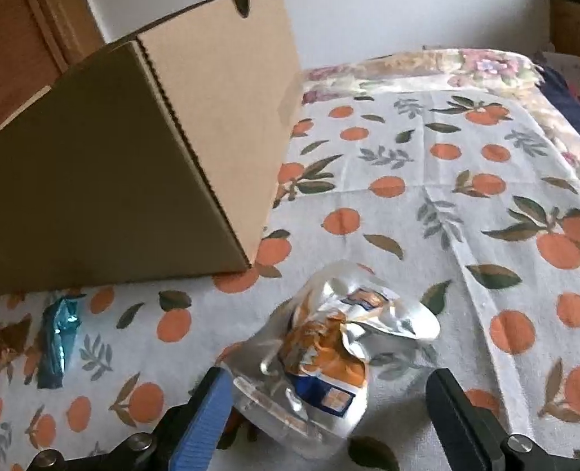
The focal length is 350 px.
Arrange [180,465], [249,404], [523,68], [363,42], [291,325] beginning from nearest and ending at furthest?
[180,465], [249,404], [291,325], [523,68], [363,42]

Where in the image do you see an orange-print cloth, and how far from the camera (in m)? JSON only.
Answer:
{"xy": [507, 260], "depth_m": 0.139}

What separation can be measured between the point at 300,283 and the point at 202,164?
0.234 ft

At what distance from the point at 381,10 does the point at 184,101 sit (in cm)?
187.3

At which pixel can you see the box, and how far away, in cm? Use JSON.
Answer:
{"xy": [124, 158], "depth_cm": 12.8}

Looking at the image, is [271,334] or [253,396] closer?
[253,396]

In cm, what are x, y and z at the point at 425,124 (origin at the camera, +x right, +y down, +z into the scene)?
(9.9, -8.6, 23.8)

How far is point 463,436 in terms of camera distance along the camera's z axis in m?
0.069

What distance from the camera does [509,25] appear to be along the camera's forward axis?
4.491 feet

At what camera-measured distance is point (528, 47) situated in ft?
4.643

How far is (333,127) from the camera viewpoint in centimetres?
26.4

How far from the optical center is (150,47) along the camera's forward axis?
0.099 metres

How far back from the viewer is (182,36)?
0.389 feet

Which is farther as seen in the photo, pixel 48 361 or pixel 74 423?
pixel 48 361

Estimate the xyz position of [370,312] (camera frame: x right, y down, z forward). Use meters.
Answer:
(0.030, 0.029, 0.125)

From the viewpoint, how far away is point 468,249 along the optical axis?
150 mm

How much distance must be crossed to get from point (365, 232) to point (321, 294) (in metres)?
0.056

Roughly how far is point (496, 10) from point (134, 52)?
6.703 ft

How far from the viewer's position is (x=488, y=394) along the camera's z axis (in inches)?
4.01
